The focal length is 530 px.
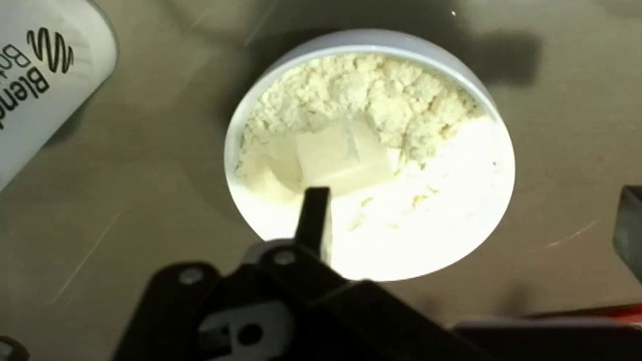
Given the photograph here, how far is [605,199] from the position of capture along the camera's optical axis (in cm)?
36.4

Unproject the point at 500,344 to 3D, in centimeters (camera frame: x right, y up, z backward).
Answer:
(3.1, -2.8, -8.9)

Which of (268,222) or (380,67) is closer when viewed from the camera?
(380,67)

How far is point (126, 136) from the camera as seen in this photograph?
0.39 meters

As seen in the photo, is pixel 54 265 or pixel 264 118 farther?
pixel 54 265

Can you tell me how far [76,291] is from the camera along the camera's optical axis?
19.75 inches

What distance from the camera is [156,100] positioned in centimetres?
36.8

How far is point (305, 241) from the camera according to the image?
5.05 inches

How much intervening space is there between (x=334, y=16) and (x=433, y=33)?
2.40 inches

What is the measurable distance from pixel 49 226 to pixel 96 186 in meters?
0.07

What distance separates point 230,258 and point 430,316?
18.0 cm

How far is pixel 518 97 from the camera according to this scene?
32.7 centimetres

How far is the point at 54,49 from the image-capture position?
0.950 ft

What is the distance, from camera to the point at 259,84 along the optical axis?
274mm

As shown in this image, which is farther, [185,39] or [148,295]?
[185,39]

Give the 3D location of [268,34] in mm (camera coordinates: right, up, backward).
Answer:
(-32, 91, -327)

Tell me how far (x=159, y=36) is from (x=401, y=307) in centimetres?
29.6
